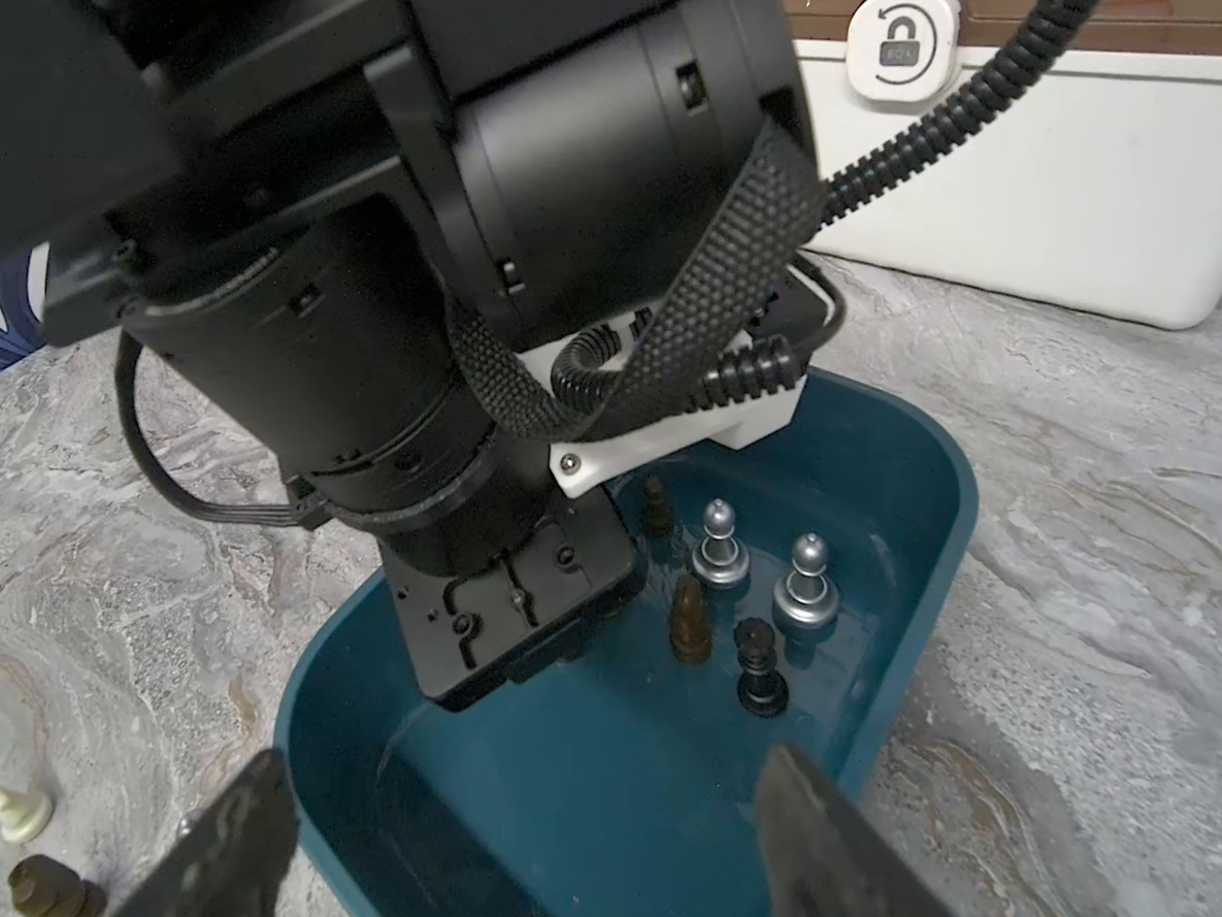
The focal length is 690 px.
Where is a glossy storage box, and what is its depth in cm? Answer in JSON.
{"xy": [531, 837], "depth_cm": 24.4}
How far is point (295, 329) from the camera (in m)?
0.129
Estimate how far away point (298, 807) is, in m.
0.083
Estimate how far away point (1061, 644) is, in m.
0.260
